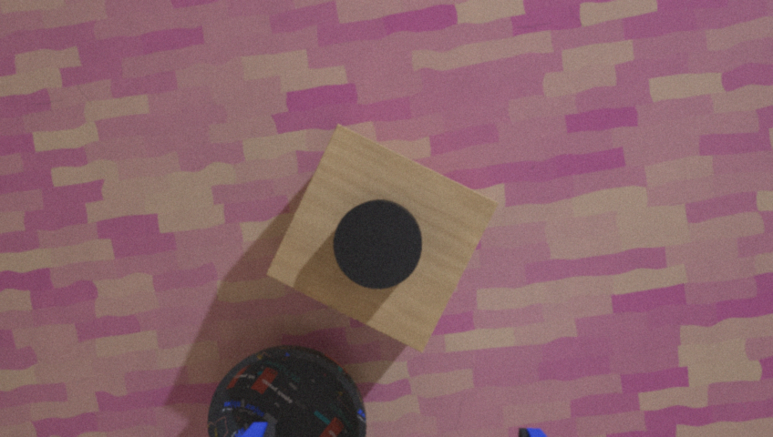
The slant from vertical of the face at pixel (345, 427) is 43°.
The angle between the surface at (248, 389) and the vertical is 43°.
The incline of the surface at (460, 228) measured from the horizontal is 0°.
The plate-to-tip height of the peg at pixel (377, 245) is 1.9 centimeters.
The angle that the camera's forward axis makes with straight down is 6°.
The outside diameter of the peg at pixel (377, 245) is 5.1 centimeters.
